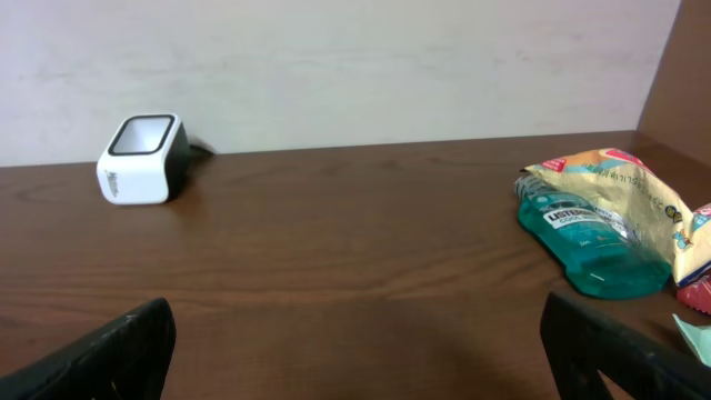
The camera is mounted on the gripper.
What is the depth gap between the gripper fingertips and the teal bottle at (616,270), along the approach direction only?
17.9 cm
Side of the teal bottle at (616,270) with respect to the end effector: left or right?
Right
What's the along-axis gap between the gripper tips and the yellow-orange snack bag at (603,176)?
27.6 cm
Right or left: which way to slide the gripper toward the yellow-orange snack bag at (603,176)?
Right
